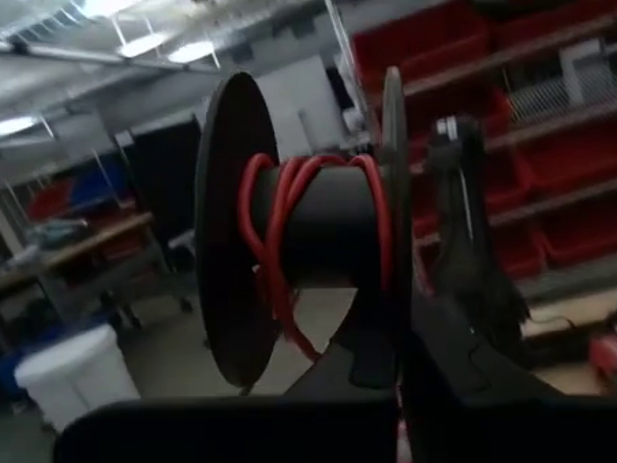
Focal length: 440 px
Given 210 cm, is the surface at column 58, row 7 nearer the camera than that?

no

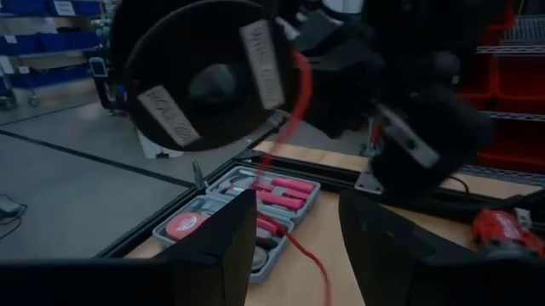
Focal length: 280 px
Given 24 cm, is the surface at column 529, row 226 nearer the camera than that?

no

